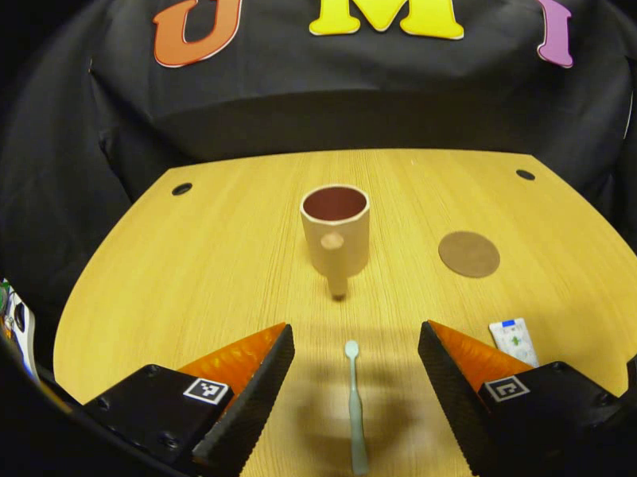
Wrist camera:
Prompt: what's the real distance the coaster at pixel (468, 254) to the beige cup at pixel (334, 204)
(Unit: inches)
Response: 7.2

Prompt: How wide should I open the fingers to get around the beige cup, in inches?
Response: 2.4

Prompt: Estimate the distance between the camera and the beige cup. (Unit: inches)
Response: 11.9

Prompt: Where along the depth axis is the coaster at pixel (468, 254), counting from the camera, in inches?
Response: 12.4

